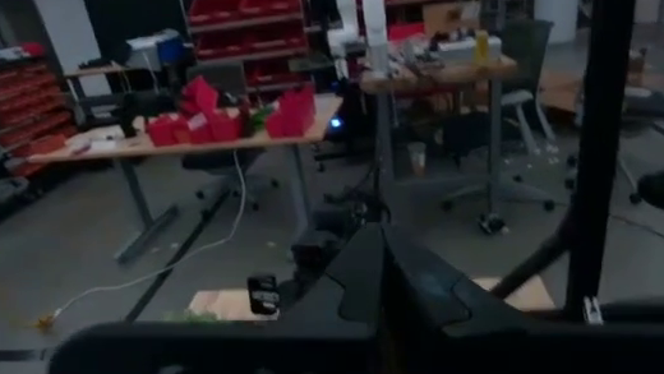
Check the photo: how much farther is the surface at column 13, row 143 than the surface at column 538, row 54 in centimeters?
by 157 cm
What distance is the surface at column 156, row 175 from the camera at in centimeters?
About 383 cm from the camera.
What distance separates the surface at column 264, row 138 from the camera in centimeters?
Maybe 213 cm.
Estimate the distance from the camera to the surface at column 77, row 292. (in centimeters)
I'd say 250 cm.
i need the depth for the surface at column 432, row 18
(in centimeters)
I'd say 263 cm.
